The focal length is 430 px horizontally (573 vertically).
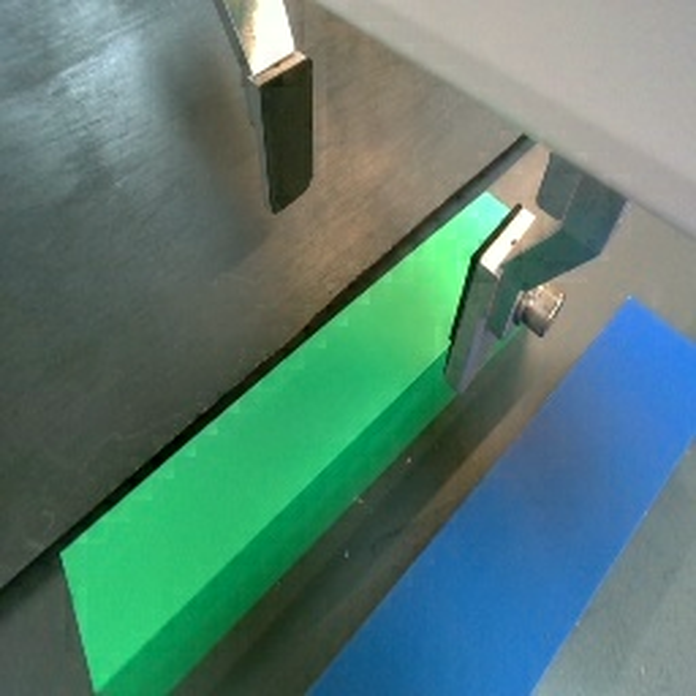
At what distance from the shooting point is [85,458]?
0.555ft

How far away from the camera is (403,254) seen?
0.232 metres

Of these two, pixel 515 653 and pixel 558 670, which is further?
pixel 558 670

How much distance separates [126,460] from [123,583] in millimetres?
55

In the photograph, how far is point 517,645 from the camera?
4.42 inches

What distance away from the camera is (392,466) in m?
0.179

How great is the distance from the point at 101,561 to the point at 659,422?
0.182 m

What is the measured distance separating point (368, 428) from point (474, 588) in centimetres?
5.0

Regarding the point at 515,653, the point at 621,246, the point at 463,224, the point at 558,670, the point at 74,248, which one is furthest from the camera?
the point at 621,246

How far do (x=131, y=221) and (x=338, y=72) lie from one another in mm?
114

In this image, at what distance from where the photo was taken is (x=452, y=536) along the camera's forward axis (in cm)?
12.6

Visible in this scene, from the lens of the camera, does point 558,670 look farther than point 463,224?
No

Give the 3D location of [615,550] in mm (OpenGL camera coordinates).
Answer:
(79, -43, -121)

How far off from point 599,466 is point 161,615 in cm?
13.8

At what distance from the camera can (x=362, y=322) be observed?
168 mm

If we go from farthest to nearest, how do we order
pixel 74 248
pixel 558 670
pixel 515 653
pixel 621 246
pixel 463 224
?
pixel 621 246, pixel 463 224, pixel 74 248, pixel 558 670, pixel 515 653

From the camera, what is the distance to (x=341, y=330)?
167 mm

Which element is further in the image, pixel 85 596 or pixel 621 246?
pixel 621 246

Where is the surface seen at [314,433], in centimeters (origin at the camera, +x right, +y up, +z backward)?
(-0.9, -2.1, -14.7)

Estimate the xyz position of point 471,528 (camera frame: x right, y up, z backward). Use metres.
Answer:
(0.040, -0.040, -0.127)

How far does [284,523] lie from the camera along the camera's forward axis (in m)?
0.141

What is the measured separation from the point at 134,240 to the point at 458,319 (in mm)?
133

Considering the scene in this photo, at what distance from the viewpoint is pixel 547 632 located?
0.371 feet
